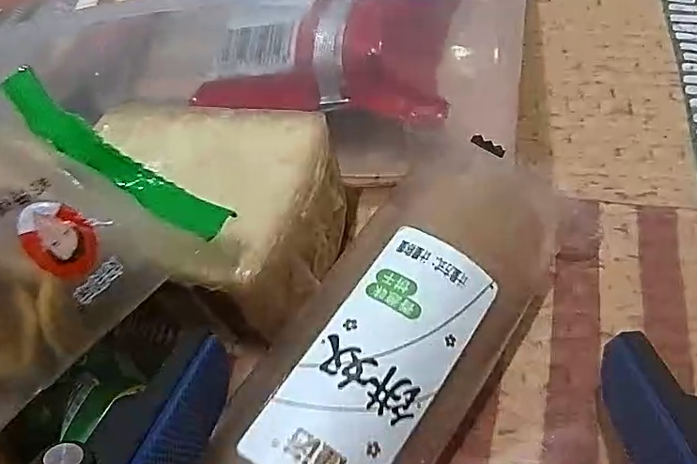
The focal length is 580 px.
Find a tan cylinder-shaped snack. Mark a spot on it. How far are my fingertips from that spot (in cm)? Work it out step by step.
Where the fingertips would meet: pixel (416, 355), depth ≈ 12.9 cm
Tan cylinder-shaped snack: pixel (326, 451), depth ≈ 9.5 cm
Ahead = object depth - fingertip depth = 9.5 - 12.9 = -3.4 cm
Right of the fingertips ≈ -1.6 cm
Down from the fingertips ≈ 0.9 cm
Straight-line distance = sqrt(ahead^2 + right^2 + down^2) = sqrt((-3.4)^2 + (-1.6)^2 + 0.9^2) = 3.9 cm
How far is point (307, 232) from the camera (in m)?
0.14
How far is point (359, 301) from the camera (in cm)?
11.3
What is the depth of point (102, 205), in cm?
10.2
